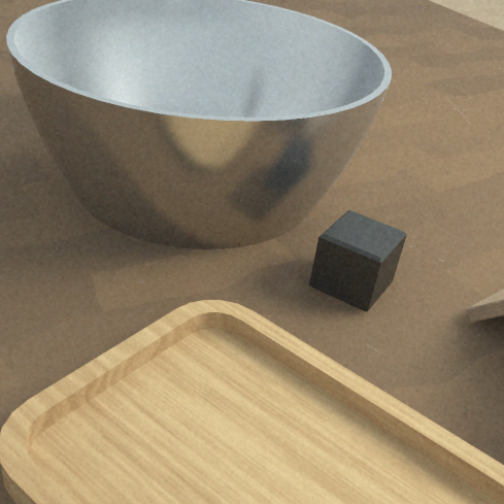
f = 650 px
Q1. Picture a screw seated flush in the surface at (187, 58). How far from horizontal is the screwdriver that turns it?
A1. 18 degrees.

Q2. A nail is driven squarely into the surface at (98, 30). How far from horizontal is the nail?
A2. 12 degrees.

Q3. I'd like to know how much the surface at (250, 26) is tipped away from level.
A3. 78 degrees.

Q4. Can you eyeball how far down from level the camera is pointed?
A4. 34 degrees.

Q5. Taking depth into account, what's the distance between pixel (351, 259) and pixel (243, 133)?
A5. 6.1cm.

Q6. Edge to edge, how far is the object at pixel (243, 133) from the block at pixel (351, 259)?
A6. 1.5cm.

